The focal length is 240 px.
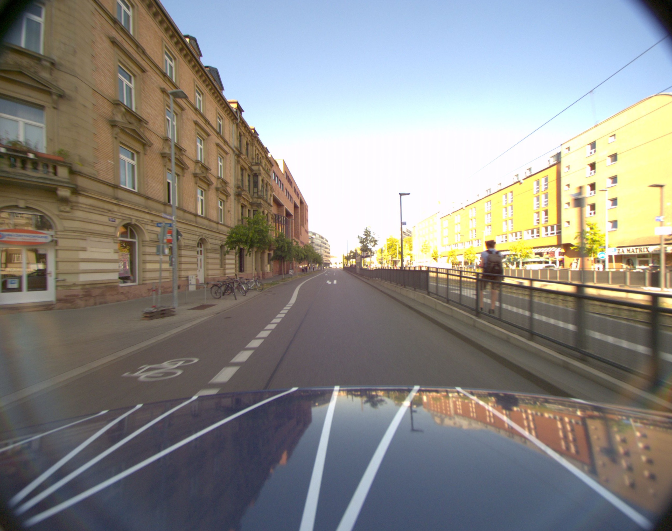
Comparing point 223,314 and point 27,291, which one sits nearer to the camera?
point 223,314

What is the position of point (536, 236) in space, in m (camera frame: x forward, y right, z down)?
(41.44, 34.87, -5.63)

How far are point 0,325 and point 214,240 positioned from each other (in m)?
12.5

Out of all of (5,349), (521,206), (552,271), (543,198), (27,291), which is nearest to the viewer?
(5,349)

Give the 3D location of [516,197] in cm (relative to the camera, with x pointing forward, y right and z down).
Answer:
(4572, 3468, -1366)

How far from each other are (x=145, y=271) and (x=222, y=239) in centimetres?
839

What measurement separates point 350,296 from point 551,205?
44.1m

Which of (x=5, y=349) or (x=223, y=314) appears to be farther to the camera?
(x=223, y=314)

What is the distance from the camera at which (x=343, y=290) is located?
16110 mm

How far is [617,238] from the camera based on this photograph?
1125 inches

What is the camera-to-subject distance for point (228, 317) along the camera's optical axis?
847 cm

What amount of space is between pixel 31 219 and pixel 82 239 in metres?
3.13

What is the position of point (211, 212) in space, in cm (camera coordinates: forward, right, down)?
(1860, -995, -435)

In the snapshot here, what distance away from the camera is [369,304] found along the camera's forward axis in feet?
32.1

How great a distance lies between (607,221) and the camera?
2971 cm

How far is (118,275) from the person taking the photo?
11.0 m

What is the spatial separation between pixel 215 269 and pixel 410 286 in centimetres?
1588

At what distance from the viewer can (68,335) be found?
6218mm

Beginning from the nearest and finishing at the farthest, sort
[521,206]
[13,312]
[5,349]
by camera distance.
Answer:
[5,349], [13,312], [521,206]

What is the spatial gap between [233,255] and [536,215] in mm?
49172

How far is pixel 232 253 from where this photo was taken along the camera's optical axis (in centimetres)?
2207

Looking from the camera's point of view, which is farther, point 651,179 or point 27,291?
point 651,179

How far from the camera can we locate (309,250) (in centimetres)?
5767
